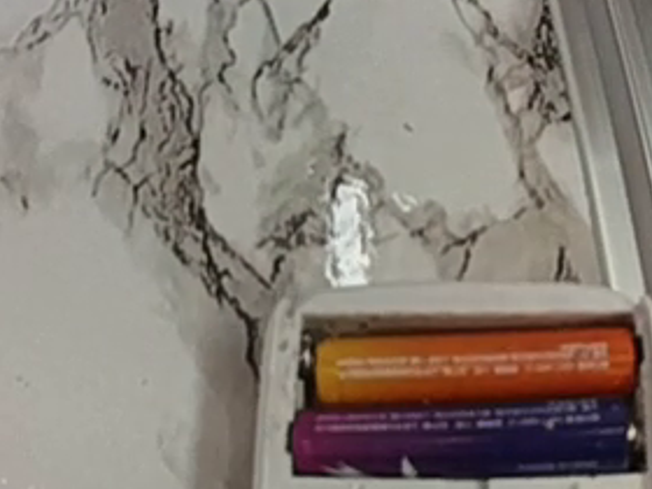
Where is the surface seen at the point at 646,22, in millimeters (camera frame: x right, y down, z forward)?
(77, -55, 177)

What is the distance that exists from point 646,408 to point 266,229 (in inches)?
2.60

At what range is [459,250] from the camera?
138 mm

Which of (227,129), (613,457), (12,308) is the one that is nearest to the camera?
(613,457)

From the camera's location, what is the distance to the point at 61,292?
116mm

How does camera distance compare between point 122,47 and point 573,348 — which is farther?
point 122,47

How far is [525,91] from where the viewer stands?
156mm

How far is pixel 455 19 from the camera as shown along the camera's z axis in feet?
0.520

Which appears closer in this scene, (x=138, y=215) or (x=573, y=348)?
(x=573, y=348)

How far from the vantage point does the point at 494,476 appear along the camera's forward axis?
0.304 feet

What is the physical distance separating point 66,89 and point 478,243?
0.253ft

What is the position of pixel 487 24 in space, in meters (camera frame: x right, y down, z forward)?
(0.034, -0.047, 0.160)

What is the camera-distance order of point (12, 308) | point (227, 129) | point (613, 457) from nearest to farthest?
point (613, 457) < point (12, 308) < point (227, 129)

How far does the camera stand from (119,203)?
4.87 inches

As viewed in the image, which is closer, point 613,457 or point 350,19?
point 613,457

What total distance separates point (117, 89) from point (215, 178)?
0.92 inches

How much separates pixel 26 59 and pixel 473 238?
85mm

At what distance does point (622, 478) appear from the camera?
0.290 ft

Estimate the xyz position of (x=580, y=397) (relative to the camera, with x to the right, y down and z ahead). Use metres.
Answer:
(0.032, 0.020, 0.096)

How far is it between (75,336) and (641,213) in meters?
0.112

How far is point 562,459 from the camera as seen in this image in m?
0.091

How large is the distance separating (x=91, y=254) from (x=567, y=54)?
0.356 feet

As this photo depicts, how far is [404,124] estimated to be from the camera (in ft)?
0.474
